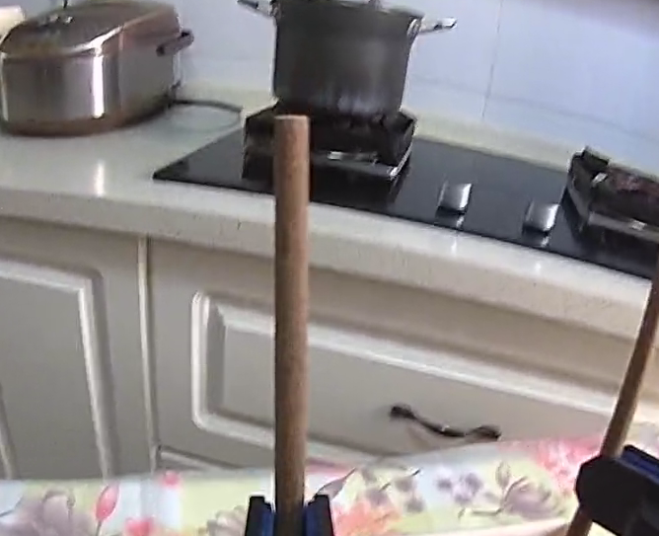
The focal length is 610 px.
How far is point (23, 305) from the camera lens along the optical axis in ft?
2.514

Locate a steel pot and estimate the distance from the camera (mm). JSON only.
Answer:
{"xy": [342, 48], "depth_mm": 757}

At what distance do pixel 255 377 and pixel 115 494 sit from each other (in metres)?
0.354

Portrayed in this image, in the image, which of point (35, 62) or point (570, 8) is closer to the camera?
point (35, 62)

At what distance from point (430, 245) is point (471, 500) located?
0.269m

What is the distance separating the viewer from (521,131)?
3.579 feet

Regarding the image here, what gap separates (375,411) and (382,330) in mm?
108

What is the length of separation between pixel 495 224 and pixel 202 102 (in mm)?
701

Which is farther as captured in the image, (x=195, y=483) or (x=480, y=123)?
(x=480, y=123)

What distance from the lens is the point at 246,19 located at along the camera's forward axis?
1120 mm

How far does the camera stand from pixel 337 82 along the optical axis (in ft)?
2.547

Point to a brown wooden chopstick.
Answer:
(290, 310)

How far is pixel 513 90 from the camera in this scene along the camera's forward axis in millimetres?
1064

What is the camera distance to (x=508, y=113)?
3.556ft

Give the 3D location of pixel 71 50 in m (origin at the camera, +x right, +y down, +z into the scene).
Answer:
(-0.377, -0.340, 0.821)

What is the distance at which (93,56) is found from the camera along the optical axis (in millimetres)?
842

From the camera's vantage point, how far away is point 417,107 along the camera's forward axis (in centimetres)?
112.1

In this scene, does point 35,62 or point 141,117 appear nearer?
point 35,62

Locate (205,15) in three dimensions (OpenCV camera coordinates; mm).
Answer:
(-236, -513, 1131)
